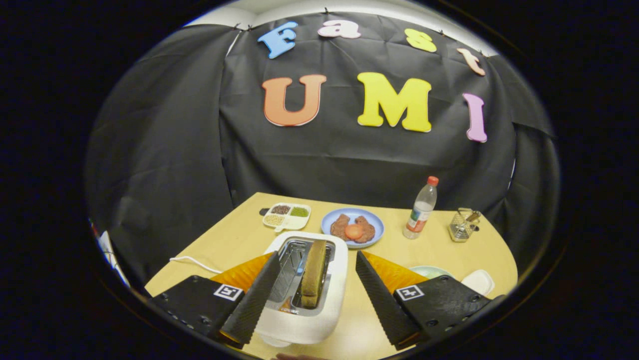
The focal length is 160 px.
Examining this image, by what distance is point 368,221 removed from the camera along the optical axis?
0.529 metres

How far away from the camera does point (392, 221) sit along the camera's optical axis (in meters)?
0.552

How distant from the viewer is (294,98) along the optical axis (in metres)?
0.641

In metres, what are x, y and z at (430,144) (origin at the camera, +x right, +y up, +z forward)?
(0.509, 0.210, 0.624)

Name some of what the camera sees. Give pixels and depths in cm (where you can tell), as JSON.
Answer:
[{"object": "pale green plate", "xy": [430, 271], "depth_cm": 26.6}, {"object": "round blue plate", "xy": [375, 225], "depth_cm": 50.6}, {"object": "white two-slot toaster", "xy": [304, 300]}, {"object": "pale wooden table", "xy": [239, 235], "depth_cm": 43.7}, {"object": "white dish", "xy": [478, 281]}, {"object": "wire holder", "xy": [463, 225]}]

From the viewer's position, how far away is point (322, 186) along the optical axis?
30.74 inches

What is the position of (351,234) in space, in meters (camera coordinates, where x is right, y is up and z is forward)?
(0.079, -0.173, 0.444)

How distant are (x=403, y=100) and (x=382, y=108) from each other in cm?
11.8

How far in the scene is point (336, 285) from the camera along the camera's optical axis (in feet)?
0.502

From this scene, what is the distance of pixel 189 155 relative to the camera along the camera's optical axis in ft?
1.808

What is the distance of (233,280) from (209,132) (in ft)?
2.757

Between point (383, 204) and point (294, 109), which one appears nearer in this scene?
point (294, 109)

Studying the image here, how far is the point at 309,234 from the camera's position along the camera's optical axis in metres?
0.255

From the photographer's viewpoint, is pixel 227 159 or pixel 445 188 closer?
pixel 445 188

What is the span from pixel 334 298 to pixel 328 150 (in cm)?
66.2

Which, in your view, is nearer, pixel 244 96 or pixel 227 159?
pixel 244 96

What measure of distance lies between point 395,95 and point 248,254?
0.885m

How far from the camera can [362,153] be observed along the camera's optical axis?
2.294 ft
